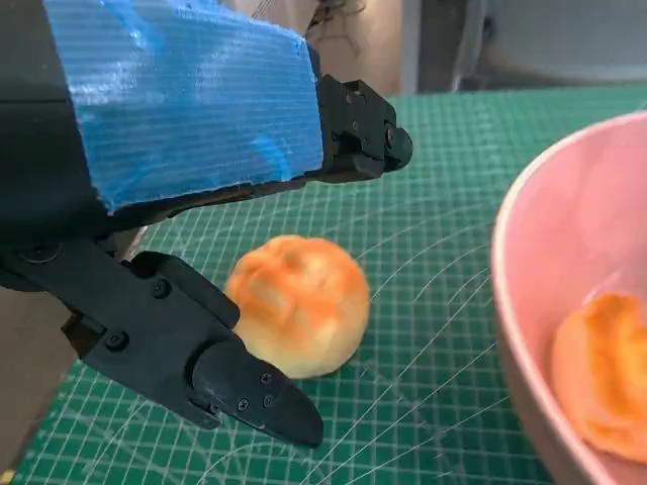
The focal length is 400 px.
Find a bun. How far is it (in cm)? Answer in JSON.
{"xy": [299, 302], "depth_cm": 17.8}
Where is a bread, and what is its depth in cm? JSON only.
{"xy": [607, 374], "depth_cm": 14.4}
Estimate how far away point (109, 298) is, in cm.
7.3
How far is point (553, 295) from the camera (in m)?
0.193
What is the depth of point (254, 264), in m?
0.200
